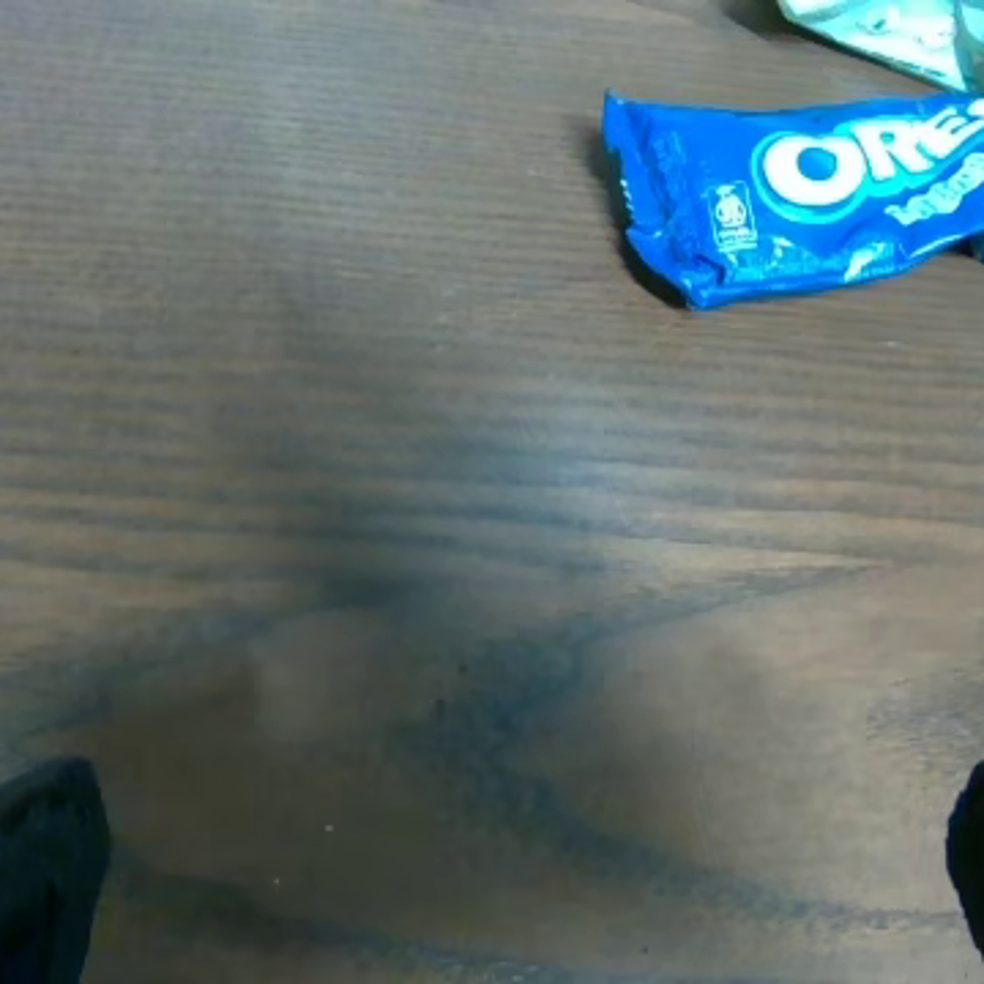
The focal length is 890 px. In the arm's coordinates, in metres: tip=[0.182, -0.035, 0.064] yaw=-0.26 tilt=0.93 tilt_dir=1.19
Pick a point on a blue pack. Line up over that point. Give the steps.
Blue pack: at (794, 200)
Spot straight below the gripper: (444, 861)
Error right in the picture ~ 0.075 m
Error up in the picture ~ 0.149 m
Picture right, in the arm's axes = (cos(yaw), sin(yaw)) = (cos(-0.26), sin(-0.26)) = (0.966, -0.257)
Picture up, in the arm's axes = (-sin(yaw), cos(yaw)) = (0.257, 0.966)
Move = error right * picture right + error up * picture up = 0.075 * (0.966, -0.257) + 0.149 * (0.257, 0.966) = (0.111, 0.125) m
Target = tip + move = (0.182, -0.035) + (0.111, 0.125) = (0.293, 0.090) m
Length of the move = sqrt(0.111**2 + 0.125**2) = 0.167 m
Lined up before moving (within 0.02 m)? 0.167 >= 0.02, so no
